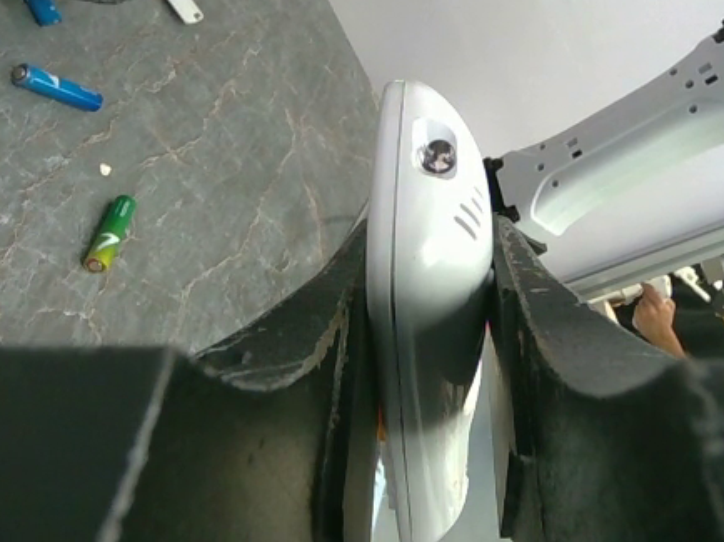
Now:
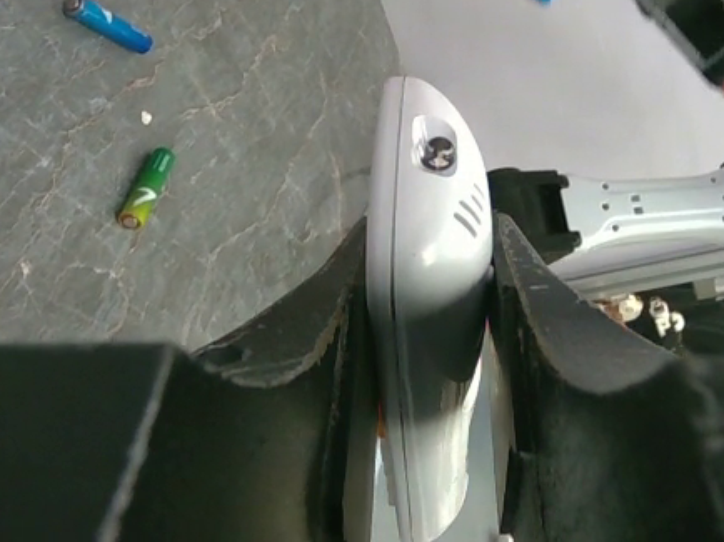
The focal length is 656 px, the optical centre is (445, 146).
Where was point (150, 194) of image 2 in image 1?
[113, 238]
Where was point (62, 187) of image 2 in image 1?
[24, 240]
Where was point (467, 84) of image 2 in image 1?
hidden
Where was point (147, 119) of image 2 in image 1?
[106, 170]
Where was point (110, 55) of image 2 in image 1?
[63, 116]
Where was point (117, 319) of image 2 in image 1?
hidden
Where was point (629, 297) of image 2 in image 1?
[636, 285]
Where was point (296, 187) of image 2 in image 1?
[269, 220]
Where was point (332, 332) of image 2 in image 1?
on the gripper
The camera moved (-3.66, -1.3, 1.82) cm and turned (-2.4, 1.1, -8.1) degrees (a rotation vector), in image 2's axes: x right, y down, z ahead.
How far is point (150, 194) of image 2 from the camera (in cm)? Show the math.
Match in image 1: (113, 238)
Lens distortion: small
With the camera's turn undone = (113, 238) rotated by (2.4, -1.1, 8.1) degrees = (90, 162)
Shift in x = 90 - 150 = -60 px
Pixels from centre = 90 - 445 = -355 px
Depth = (focal length * move right - pixels from centre * move ahead) / shift = (656 * (-3.66) - (-355) * 1.82) / (-60) = (-2400.96 - (-646.1)) / (-60) = -1754.86 / (-60) = 29.2 cm
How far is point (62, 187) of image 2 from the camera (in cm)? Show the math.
Match in image 1: (24, 240)
Lens distortion: small
With the camera's turn undone = (24, 240) rotated by (2.4, -1.1, 8.1) degrees = (0, 152)
Shift in x = 0 - 62 = -62 px
Pixels from centre = 0 - 445 = -445 px
Depth = (focal length * move right - pixels from centre * move ahead) / shift = (656 * (-3.66) - (-445) * 1.82) / (-62) = (-2400.96 - (-809.9)) / (-62) = -1591.06 / (-62) = 25.7 cm
